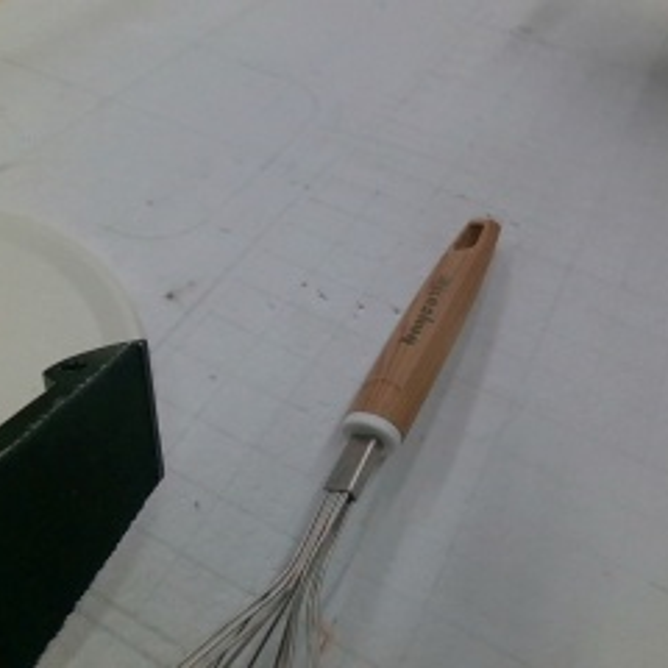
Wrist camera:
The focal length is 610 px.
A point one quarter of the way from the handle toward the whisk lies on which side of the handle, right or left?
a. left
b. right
a

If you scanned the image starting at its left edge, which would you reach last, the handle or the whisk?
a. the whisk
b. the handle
b

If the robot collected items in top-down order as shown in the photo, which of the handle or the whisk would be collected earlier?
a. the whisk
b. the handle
b

